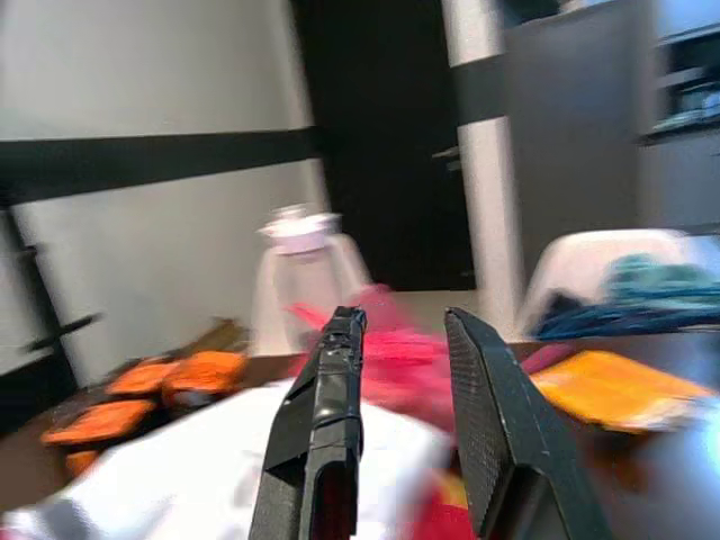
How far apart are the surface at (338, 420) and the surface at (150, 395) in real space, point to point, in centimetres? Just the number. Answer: 48.2
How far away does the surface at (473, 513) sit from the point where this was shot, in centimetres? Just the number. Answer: 7.5
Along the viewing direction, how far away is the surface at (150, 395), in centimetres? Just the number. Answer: 48.4
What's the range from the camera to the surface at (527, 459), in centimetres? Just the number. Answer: 6.4
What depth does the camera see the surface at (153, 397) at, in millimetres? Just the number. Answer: 481
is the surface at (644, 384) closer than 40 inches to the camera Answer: yes
